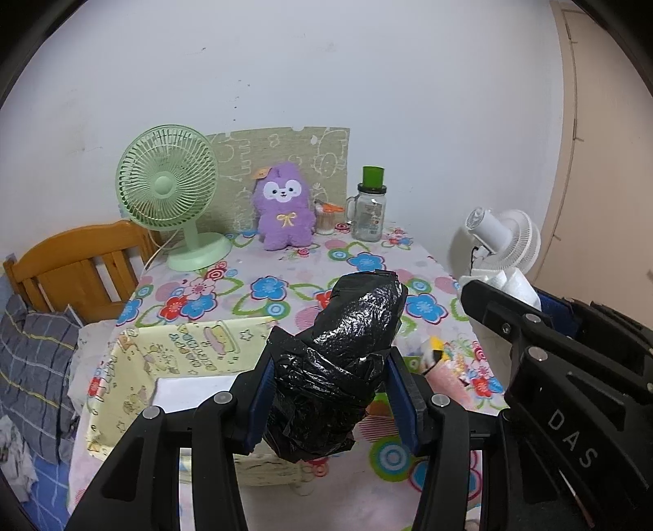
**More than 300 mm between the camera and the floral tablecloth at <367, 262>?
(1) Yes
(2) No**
(1)

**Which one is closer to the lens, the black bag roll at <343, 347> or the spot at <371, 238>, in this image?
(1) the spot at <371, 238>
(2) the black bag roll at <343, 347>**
(2)

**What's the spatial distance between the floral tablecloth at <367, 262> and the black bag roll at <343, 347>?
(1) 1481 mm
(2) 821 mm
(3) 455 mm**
(3)

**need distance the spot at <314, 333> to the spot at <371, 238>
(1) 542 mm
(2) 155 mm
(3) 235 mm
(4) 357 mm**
(1)

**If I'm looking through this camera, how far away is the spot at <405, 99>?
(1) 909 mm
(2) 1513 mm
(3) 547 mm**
(3)

